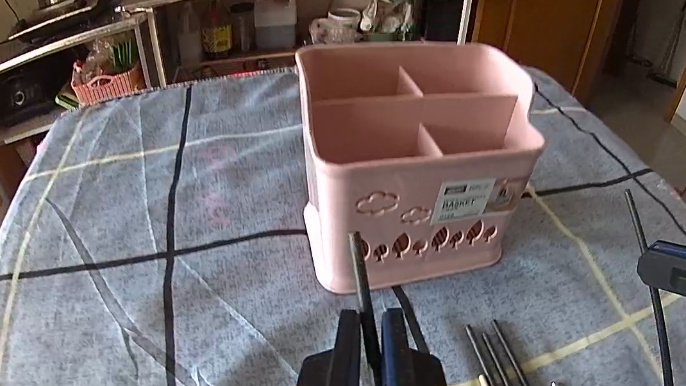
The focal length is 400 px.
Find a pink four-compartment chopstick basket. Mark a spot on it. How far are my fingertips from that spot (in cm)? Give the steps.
Where the fingertips would meet: pixel (367, 322), depth ≈ 13.1 cm
Pink four-compartment chopstick basket: pixel (413, 189), depth ≈ 22.3 cm
Forward = object depth - fingertip depth = 22.3 - 13.1 = 9.2 cm
Right of the fingertips ≈ 2.6 cm
Down from the fingertips ≈ -5.2 cm
Distance = √(forward² + right² + down²) = √(9.2² + 2.6² + (-5.2)²) = 10.9 cm
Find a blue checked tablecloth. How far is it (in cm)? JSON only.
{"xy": [118, 292], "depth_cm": 24.8}
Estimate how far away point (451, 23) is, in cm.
132.8
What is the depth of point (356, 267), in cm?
14.0
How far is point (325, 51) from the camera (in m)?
0.241
